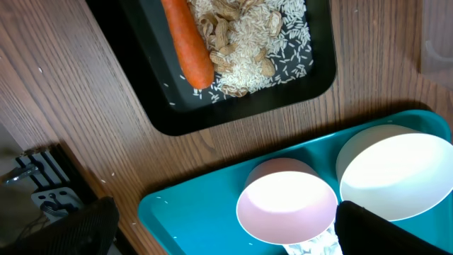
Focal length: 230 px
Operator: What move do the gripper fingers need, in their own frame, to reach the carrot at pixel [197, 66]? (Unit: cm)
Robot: 2.9 to the left, 2.7 up, 15.3 forward
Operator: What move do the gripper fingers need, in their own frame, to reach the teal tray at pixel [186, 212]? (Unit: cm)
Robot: 6.2 to the left, 19.6 down, 18.6 forward
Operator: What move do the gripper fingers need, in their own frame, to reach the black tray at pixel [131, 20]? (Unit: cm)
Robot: 9.5 to the left, 6.8 up, 18.0 forward
